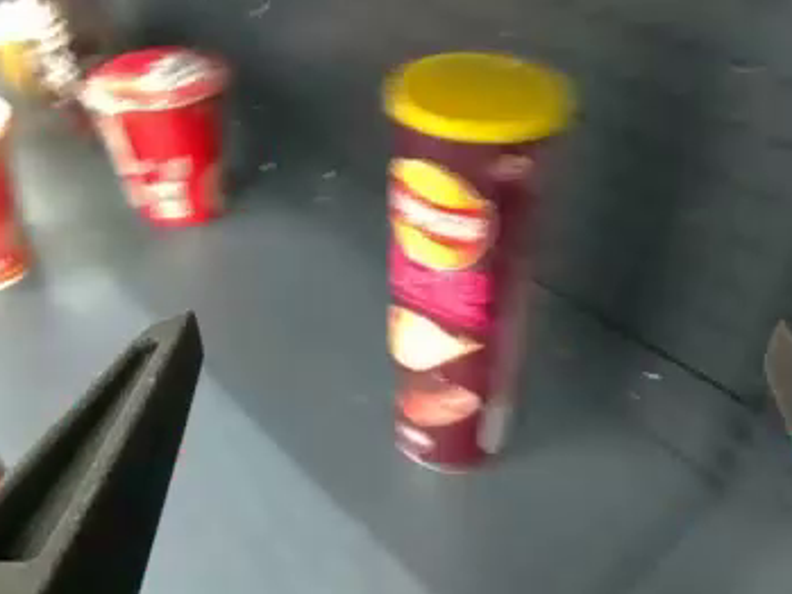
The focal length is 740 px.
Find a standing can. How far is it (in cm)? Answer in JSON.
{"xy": [464, 250], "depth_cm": 33.4}
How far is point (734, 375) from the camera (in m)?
0.407
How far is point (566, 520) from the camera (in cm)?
41.1
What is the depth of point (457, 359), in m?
0.377
